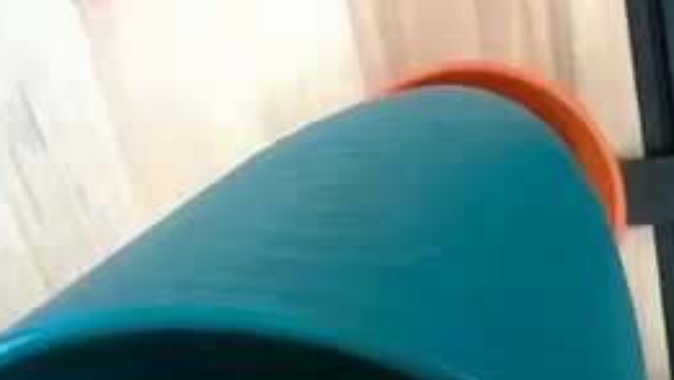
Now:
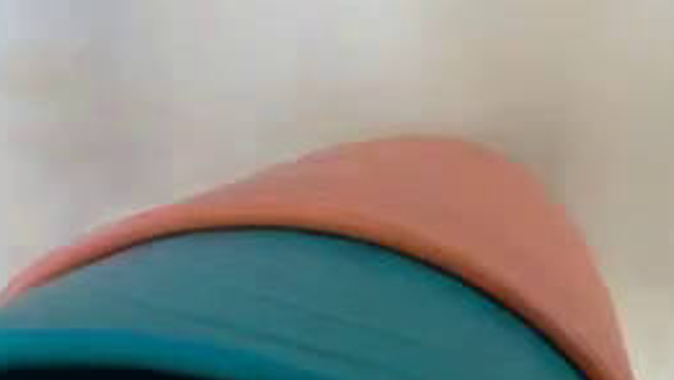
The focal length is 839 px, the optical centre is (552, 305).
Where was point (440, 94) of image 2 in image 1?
out of view
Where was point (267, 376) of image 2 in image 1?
on the gripper
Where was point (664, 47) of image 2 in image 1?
out of view
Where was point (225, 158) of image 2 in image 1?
out of view
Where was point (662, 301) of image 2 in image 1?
out of view
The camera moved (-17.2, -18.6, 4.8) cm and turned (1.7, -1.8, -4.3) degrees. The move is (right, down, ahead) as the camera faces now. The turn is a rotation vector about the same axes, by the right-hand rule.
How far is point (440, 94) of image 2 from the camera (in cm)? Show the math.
Same point in image 1: out of view, so can't triangulate
Estimated depth ≈ 18.7 cm
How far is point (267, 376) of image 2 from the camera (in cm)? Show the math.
Same point in image 1: it moves with the camera, so can't triangulate
Estimated depth ≈ 5.3 cm
